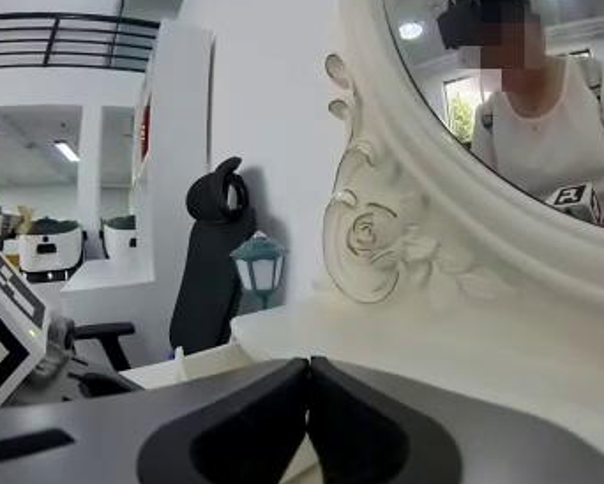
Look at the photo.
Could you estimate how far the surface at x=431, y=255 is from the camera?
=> Around 23.3 centimeters
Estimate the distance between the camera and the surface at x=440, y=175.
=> Around 20.4 centimeters
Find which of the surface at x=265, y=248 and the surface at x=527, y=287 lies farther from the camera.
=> The surface at x=265, y=248
